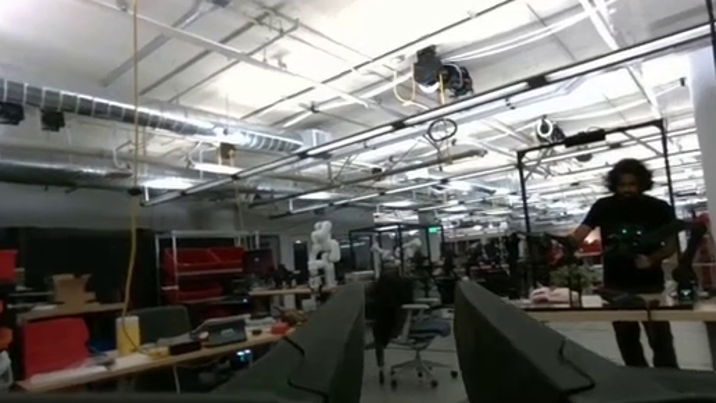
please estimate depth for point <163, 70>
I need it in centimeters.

366.9 centimeters

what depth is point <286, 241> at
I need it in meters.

5.183 meters

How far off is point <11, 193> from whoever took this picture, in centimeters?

443.1 centimeters

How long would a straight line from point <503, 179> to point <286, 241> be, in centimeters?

256.5 centimeters

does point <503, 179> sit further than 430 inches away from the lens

no

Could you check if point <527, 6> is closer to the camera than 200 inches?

yes

